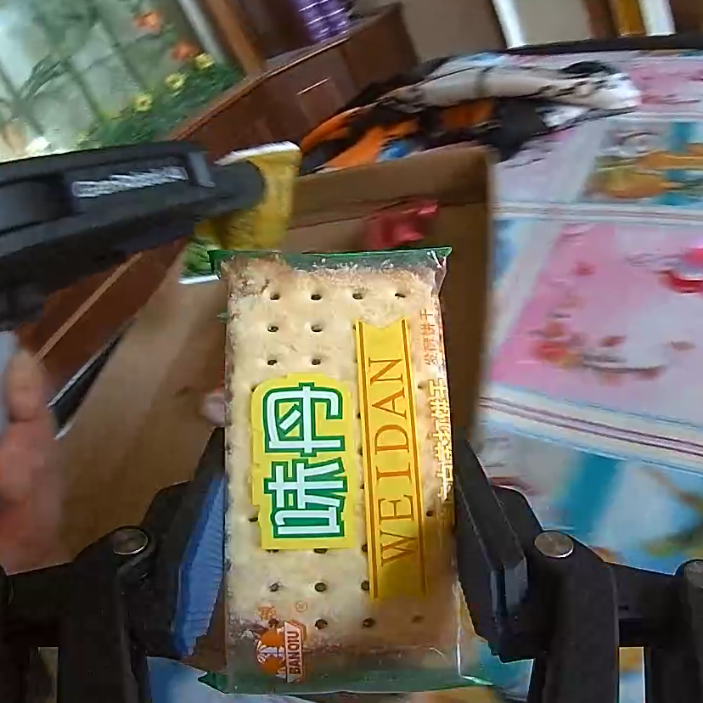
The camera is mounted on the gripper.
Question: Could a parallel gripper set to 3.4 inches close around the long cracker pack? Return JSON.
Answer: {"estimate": true}

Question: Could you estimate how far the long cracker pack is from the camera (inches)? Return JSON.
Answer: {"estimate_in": 3.6}

